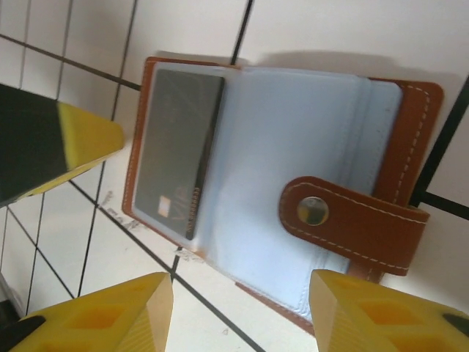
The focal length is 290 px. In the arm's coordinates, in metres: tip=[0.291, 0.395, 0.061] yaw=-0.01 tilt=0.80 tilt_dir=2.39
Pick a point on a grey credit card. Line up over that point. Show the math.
Grey credit card: pixel (176, 150)
Where the gripper would land: (289, 264)
Offset right in the picture ≈ -0.064 m
Offset up in the picture ≈ 0.052 m
Picture right, in the arm's axes = (cos(yaw), sin(yaw)) = (cos(-0.01), sin(-0.01)) = (1.000, -0.010)
Picture up, in the arm's axes = (-sin(yaw), cos(yaw)) = (0.010, 1.000)
Move = offset right × picture right + offset up × picture up = -0.064 × (1.000, -0.010) + 0.052 × (0.010, 1.000) = (-0.063, 0.053) m
New position = tip + move = (0.291, 0.395) + (-0.063, 0.053) = (0.228, 0.448) m
Distance to move = √((-0.063)² + 0.053²) = 0.082 m
Lined up already (within 0.02 m)? 0.082 ≥ 0.02, so no
